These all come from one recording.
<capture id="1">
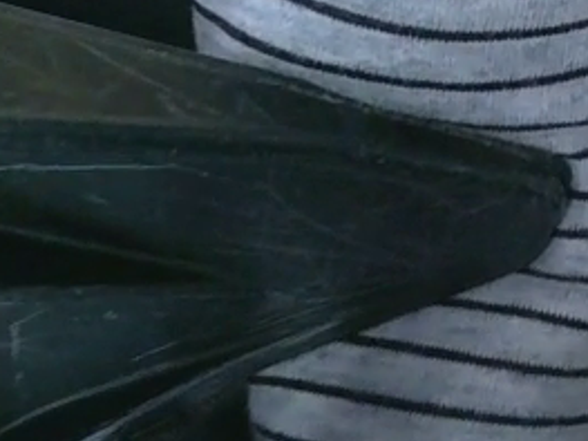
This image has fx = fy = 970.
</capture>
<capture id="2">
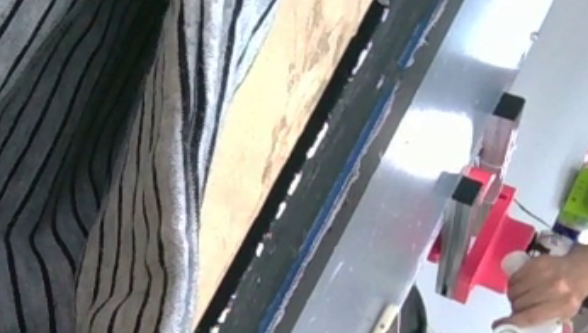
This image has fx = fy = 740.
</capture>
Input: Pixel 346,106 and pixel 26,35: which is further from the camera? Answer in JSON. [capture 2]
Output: {"result": "pixel 346,106"}
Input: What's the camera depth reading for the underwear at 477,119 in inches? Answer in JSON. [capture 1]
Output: {"result_in": 4.1}
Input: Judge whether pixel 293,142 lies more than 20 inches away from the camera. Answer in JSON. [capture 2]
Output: {"result": false}
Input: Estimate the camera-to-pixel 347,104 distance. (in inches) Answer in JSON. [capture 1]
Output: {"result_in": 4.1}
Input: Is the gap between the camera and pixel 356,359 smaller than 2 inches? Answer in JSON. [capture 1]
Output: {"result": false}
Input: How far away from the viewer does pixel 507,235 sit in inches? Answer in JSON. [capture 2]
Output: {"result_in": 44.2}
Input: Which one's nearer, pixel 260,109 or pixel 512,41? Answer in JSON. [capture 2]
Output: {"result": "pixel 260,109"}
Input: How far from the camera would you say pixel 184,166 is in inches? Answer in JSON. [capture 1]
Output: {"result_in": 4.0}
